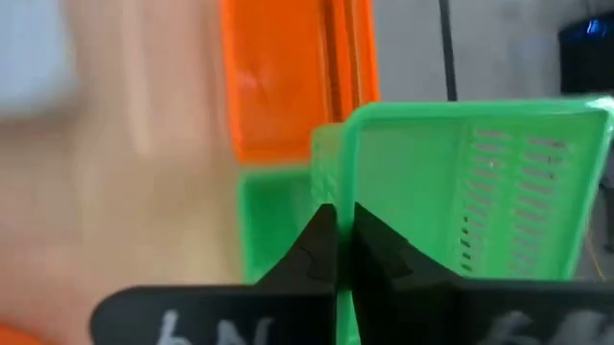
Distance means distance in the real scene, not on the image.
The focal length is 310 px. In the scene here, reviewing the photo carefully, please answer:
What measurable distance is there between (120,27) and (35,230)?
139 mm

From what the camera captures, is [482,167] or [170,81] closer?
[482,167]

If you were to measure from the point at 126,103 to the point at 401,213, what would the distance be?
189mm

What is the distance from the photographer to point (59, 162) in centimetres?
19.1

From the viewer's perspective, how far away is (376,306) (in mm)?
65

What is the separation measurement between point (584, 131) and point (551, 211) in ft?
0.12

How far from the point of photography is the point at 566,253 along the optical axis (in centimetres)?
13.6

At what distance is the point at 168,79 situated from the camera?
0.717 ft

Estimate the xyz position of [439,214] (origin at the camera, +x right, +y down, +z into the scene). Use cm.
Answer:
(7.3, 2.2, 17.0)

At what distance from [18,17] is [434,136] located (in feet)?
0.81

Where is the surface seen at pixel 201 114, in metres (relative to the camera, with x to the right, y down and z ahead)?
(-0.078, -0.043, 0.230)

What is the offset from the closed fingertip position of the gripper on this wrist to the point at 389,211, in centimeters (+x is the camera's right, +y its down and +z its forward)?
(3.2, 0.1, 5.2)

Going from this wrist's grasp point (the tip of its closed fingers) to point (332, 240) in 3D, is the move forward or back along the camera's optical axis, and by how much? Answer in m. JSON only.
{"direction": "back", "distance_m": 0.030}

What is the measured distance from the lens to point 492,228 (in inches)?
6.21

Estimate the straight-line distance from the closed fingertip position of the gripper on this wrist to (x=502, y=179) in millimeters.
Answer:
97

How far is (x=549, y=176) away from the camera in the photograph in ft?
0.45

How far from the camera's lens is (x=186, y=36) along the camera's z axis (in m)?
0.22

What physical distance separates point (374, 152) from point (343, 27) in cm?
16.1

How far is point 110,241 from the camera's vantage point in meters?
0.20

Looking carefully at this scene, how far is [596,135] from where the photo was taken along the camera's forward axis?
0.12 meters

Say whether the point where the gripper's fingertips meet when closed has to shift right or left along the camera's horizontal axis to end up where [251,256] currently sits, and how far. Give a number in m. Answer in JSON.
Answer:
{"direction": "left", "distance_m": 0.054}

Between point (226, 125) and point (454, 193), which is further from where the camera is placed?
point (226, 125)

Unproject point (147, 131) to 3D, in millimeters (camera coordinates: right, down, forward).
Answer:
(-110, -29, 213)

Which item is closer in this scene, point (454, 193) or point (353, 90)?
point (454, 193)

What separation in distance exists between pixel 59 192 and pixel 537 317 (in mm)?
238
